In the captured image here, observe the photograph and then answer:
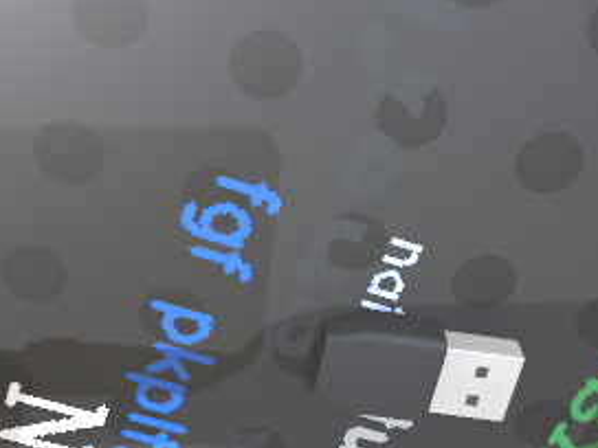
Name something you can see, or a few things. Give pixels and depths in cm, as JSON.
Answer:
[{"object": "plug", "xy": [414, 367], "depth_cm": 12.5}]

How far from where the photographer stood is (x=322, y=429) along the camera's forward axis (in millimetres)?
140

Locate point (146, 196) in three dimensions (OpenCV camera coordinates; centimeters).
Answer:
(-2.1, -0.4, 11.8)

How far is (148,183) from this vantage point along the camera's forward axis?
117 millimetres

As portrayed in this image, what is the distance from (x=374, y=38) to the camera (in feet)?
0.354

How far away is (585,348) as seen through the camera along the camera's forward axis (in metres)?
0.133

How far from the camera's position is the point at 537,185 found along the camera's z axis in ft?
0.390

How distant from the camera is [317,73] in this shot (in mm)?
110

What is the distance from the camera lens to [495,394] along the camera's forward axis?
129mm

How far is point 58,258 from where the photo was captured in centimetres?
12.3
